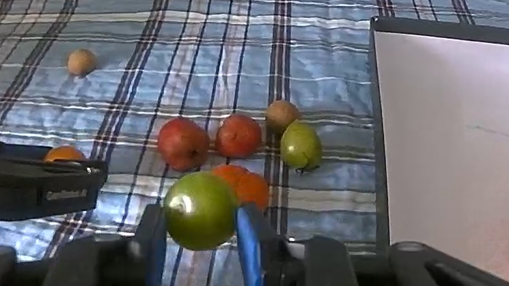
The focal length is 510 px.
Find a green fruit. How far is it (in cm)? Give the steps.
Location: (198, 207)
Opposite edges: (200, 172), (200, 250)
Size in pixels = 250 - 172 = 78 px
True size: about 2.2 cm
Distance = focal length * true size / size in pixels = 510 * 2.2 / 78 = 14.4 cm
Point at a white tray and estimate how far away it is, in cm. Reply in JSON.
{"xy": [471, 102], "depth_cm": 36.0}
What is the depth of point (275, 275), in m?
0.093
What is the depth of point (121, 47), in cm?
47.3
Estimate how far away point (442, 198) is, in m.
0.293
